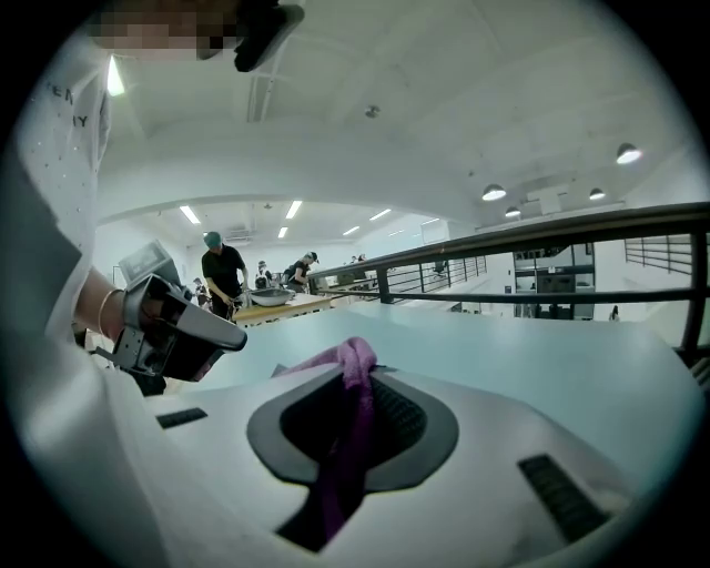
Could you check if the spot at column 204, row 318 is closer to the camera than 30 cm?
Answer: yes
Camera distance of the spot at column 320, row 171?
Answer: Looks like 230 cm.
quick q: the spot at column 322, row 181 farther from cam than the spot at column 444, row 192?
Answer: no
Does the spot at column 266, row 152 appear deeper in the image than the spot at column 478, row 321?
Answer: yes
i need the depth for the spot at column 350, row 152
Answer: Roughly 247 cm.
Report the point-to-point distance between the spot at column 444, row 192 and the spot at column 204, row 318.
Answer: Estimated: 495 cm.
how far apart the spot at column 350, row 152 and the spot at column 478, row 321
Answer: Estimated: 312 cm.
